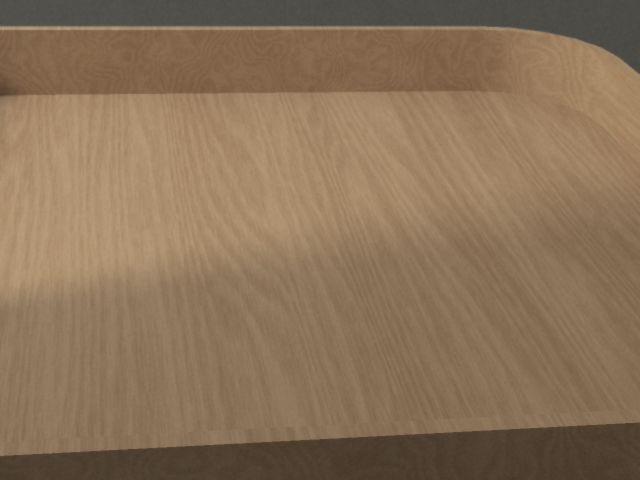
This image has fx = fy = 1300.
1. I'd like the distance from the camera to the spot at pixel (294,224).
approximately 40.7 cm
2. For the spot at pixel (591,446) and the spot at pixel (416,414), whose distance to the camera is larger?
the spot at pixel (416,414)
3. quick q: the spot at pixel (187,226) under 20 cm from the cam? Answer yes or no.
no
4. What's the straight distance from the spot at pixel (416,414) over to the spot at pixel (294,224)?
approximately 11.2 cm
5. Please tell me the depth of the spot at pixel (279,212) as seen from the camera.
approximately 41.5 cm
6. Compute the depth of the spot at pixel (271,441) in camera coordinates.
approximately 25.0 cm
7. Camera-to-spot at pixel (635,414) range?
approximately 26.5 cm
